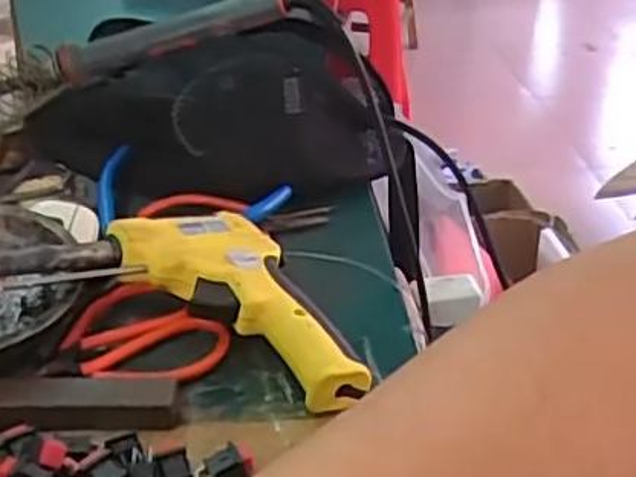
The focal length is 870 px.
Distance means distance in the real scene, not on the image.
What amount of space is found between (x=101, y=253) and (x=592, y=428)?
268mm

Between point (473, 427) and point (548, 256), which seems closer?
point (473, 427)

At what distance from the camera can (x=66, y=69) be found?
49.2cm

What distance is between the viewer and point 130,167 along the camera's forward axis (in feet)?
1.90

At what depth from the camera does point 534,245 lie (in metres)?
1.11

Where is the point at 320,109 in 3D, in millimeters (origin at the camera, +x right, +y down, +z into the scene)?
(2, -86, 582)

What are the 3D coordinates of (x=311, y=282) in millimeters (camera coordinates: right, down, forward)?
(-4, 25, 508)

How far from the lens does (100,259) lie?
444mm

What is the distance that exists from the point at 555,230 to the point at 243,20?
0.69 metres

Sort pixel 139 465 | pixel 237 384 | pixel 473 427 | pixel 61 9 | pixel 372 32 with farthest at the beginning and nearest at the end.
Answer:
1. pixel 372 32
2. pixel 61 9
3. pixel 237 384
4. pixel 139 465
5. pixel 473 427

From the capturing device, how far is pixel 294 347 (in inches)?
16.74

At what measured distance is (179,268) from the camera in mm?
448

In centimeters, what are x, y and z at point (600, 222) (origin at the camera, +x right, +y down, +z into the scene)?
(74.5, -4.2, 229.7)

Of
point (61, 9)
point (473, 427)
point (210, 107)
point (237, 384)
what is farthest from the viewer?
point (61, 9)

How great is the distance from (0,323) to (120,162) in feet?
0.57

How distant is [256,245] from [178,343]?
0.225 ft

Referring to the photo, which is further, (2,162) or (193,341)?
(2,162)

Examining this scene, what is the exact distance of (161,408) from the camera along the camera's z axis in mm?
394

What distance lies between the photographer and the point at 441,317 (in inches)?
23.14

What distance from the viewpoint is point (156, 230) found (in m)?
0.46

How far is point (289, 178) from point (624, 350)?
12.52 inches

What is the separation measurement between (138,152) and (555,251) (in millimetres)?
640
